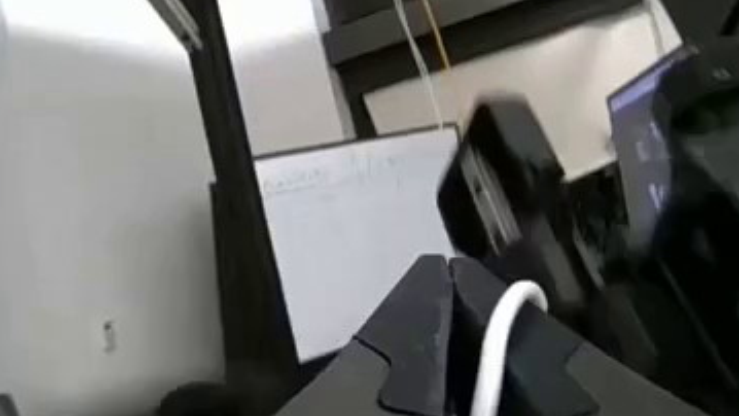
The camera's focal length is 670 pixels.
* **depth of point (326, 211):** 2.99 m
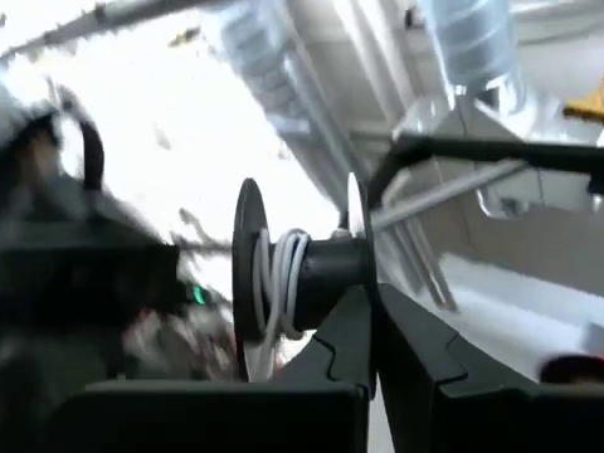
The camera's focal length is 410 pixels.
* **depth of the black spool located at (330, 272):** 0.11 m
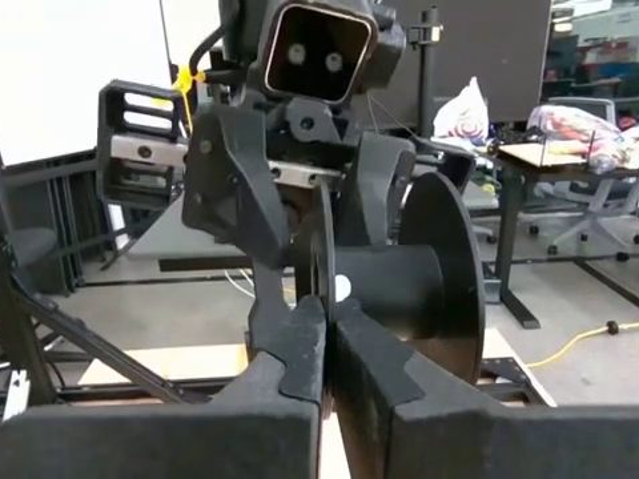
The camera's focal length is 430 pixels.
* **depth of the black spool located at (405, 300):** 0.13 m
